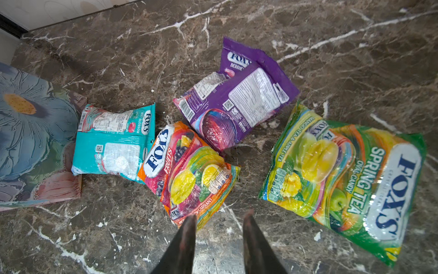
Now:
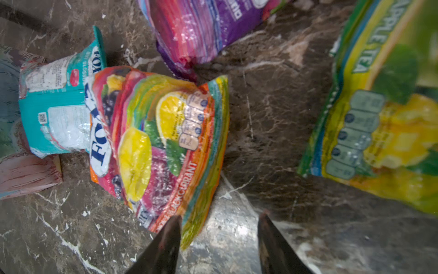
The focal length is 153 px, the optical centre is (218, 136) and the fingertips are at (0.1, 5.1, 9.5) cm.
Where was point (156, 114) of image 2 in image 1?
[203, 171]
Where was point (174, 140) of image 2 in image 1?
[206, 186]
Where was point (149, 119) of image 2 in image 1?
[199, 171]
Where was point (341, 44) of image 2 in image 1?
[274, 149]
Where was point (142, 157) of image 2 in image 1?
[188, 185]
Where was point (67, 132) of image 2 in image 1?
[116, 160]
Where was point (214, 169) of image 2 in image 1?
[219, 203]
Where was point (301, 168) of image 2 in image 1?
[259, 196]
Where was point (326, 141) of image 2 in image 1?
[268, 184]
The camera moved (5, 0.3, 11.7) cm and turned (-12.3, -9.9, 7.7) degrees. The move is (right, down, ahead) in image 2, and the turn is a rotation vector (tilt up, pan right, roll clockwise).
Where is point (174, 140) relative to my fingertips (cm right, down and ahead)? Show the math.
Match in image 1: (206, 186)
Lens distortion: small
Without the rotation = (206, 186) rotated by (12.3, 9.9, -7.7) degrees = (237, 151)
Shift in x = 237 - 174 = 63 px
Pixels from centre = 237 - 218 = 19 px
Depth = (focal length × move right - pixels from centre × move ahead) / shift = (153 × 5 - 19 × 11.7) / 63 = (765 - 222.3) / 63 = 542.7 / 63 = 8.6 cm
Right of the camera = (x - centre x) × depth / focal length = (174 - 218) × 8.6 / 153 = -2.5 cm
Down from the camera = (y - centre y) × depth / focal length = (140 - 136) × 8.6 / 153 = 0.2 cm
From the fingertips = (right, down, depth) - fingertips = (-2.5, 0.2, 8.6) - (0.1, 5.1, 9.5) = (-2.6, -4.9, -0.9) cm
Between the fingers? no
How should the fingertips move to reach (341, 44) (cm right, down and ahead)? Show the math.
Match in image 1: (274, 149)
Lens distortion: small, but non-square pixels can throw off triangulation
Depth by eye ≈ 7.7 cm
Right of the camera ≈ 6.2 cm
Down from the camera ≈ -4.3 cm
From the fingertips = (right, down, depth) - fingertips = (6.2, -4.3, 7.7) - (0.1, 5.1, 9.5) = (6.1, -9.4, -1.8) cm
Between the fingers? no
